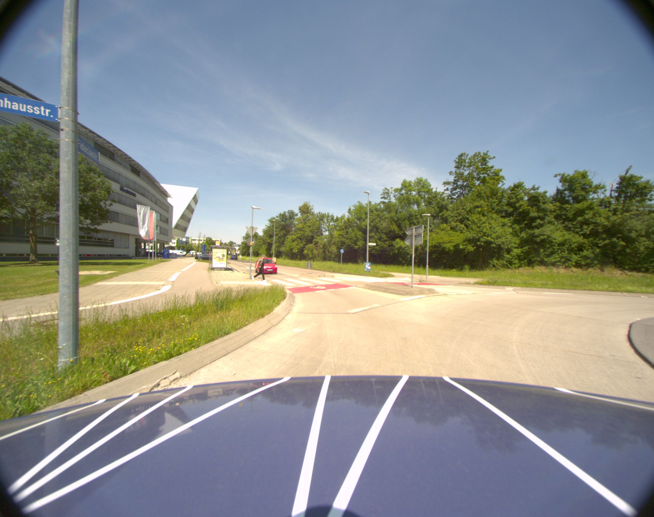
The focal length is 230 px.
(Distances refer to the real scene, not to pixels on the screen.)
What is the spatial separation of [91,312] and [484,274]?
87.9 feet

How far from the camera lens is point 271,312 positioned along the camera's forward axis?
6.24m

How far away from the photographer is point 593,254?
20.7 m

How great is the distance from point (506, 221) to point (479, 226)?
12.2 feet

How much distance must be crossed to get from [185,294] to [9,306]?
4.37 metres

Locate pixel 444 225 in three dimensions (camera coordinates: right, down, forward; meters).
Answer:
(14.35, -4.41, 28.37)

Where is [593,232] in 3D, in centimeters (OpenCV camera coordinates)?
(2377, -256, 2058)

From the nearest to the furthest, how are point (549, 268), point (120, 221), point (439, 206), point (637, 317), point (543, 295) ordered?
point (637, 317) < point (543, 295) < point (549, 268) < point (439, 206) < point (120, 221)

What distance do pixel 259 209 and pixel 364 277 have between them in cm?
1140

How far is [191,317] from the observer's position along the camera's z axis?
19.0 ft

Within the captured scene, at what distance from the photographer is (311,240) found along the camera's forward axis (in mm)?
61854

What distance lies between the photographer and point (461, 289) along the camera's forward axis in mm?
13788

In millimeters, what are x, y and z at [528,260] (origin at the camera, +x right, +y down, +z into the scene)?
(19945, -62, 22847)

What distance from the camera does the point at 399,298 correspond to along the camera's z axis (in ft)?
32.0

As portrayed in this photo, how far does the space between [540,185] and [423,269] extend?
1327 centimetres

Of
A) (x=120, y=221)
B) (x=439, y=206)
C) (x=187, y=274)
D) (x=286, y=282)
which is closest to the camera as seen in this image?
(x=286, y=282)

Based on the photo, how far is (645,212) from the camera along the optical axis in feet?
63.9

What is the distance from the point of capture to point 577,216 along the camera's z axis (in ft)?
71.9

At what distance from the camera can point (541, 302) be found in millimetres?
9382

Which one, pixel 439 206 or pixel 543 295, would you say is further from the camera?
pixel 439 206

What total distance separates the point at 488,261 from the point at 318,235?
41202mm

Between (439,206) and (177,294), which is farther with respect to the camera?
(439,206)

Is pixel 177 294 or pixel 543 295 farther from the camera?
pixel 543 295
